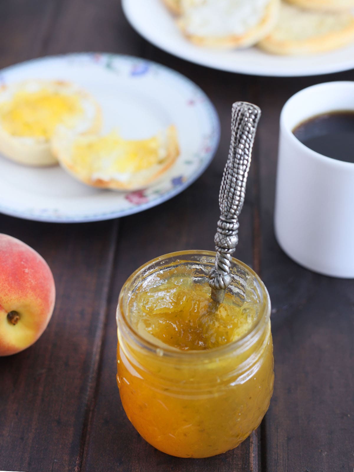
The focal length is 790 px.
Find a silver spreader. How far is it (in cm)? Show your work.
Pixel: (233, 193)
Opposite edges: (216, 301), (247, 103)
Size in pixels = sqrt((247 - 216)^2 + (301 - 103)^2) = 200 px
Physical size ≈ 8.9 cm
Distance = focal length * physical size / size in pixels = 790 * 8.9 / 200 = 35.2 cm
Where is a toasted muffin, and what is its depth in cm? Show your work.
Pixel: (115, 158)
Opposite edges: (55, 156), (174, 159)
Size in pixels = sqrt((174 - 55)^2 + (159 - 156)^2) = 119 px
Physical size ≈ 8.5 cm
Distance = focal length * physical size / size in pixels = 790 * 8.5 / 119 = 56.4 cm
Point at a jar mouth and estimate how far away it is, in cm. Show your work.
Pixel: (191, 353)
Opposite edges: (116, 310), (269, 316)
Size in pixels = sqrt((269 - 116)^2 + (316 - 310)^2) = 153 px
Physical size ≈ 6.9 cm
Distance = focal length * physical size / size in pixels = 790 * 6.9 / 153 = 35.6 cm
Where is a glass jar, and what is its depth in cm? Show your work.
Pixel: (196, 378)
Opposite edges: (193, 250), (197, 456)
Size in pixels = sqrt((197 - 193)^2 + (456 - 250)^2) = 206 px
Physical size ≈ 9.6 cm
Distance = focal length * physical size / size in pixels = 790 * 9.6 / 206 = 36.8 cm
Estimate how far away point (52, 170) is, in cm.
58.6
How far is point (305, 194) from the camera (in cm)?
45.6
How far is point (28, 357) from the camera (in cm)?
43.9
